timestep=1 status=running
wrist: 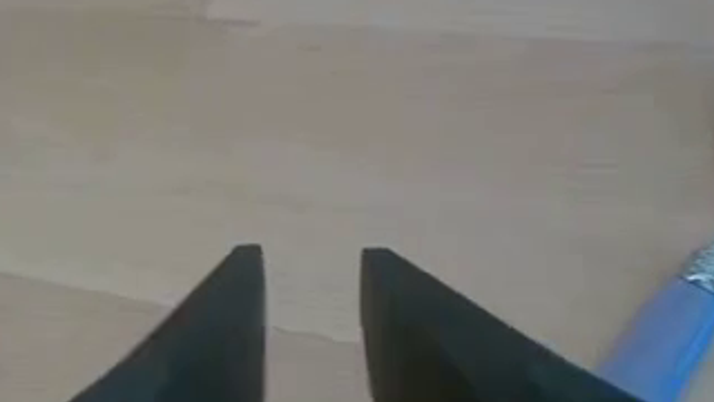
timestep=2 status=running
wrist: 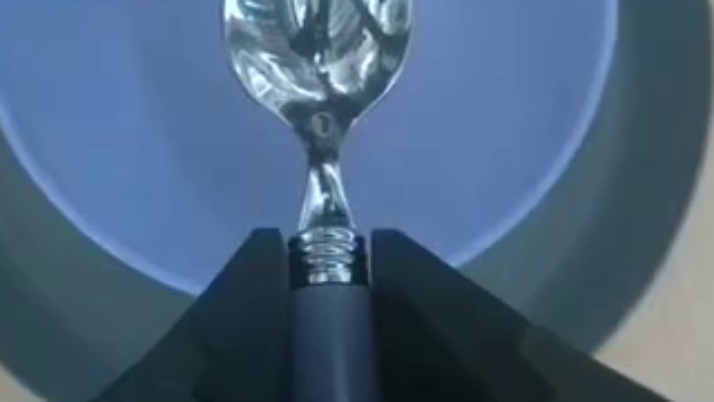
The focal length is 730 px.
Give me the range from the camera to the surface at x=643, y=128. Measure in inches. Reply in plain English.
9.8 inches, roughly.
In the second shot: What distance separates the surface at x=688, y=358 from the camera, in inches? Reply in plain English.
10.1 inches from the camera.
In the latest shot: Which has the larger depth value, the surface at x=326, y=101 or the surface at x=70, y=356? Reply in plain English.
The surface at x=70, y=356 is further.
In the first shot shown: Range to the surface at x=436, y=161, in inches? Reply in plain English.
It's roughly 7.8 inches from the lens.
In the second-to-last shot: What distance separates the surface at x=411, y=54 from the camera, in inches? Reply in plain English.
The depth is 8.4 inches.
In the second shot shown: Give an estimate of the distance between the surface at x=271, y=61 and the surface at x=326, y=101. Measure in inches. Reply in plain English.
Estimated: 0.4 inches.
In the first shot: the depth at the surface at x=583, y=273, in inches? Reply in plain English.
Maybe 7.2 inches.
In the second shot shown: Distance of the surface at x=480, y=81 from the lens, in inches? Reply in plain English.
I'd say 8.0 inches.
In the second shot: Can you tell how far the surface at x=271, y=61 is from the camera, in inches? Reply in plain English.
It's 4.6 inches away.
